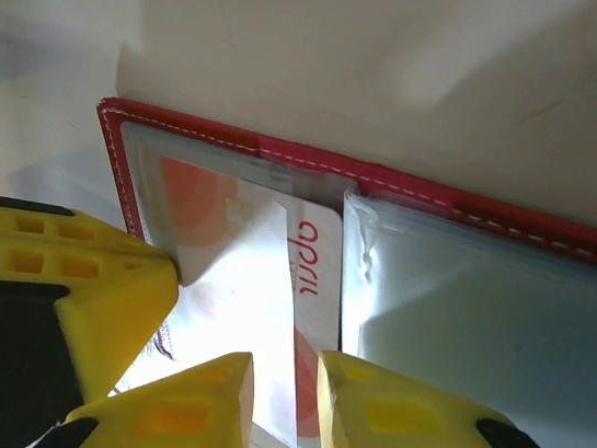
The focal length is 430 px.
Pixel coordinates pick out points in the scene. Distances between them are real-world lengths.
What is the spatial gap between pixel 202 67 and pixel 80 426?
2.87 inches

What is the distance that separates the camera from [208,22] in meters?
0.087

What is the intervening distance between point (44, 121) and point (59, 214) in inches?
1.98

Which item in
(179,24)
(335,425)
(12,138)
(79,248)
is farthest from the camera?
(12,138)

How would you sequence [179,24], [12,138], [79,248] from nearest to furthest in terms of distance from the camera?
[179,24]
[79,248]
[12,138]

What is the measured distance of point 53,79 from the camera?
13.7cm

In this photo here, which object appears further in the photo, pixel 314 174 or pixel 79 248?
pixel 79 248

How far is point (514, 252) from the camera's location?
69 mm

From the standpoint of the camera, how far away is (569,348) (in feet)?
0.230

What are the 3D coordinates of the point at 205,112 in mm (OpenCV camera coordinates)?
(-22, -26, 100)

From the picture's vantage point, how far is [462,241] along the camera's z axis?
0.072 m

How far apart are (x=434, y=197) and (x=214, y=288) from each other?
0.240ft

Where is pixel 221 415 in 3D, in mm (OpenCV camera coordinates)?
(-12, 29, 64)

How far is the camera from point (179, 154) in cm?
10.6

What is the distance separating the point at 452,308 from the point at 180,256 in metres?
0.080

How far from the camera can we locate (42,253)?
0.108 m

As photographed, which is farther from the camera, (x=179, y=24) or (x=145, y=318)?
(x=145, y=318)

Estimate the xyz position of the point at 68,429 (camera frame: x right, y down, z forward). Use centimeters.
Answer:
(-3.3, 2.9, 6.0)

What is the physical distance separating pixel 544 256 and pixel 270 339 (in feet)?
0.243

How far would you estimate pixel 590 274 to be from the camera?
0.064 metres

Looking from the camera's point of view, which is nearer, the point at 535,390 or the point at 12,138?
the point at 535,390

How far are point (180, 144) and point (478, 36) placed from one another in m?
0.070

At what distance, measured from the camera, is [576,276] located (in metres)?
0.065
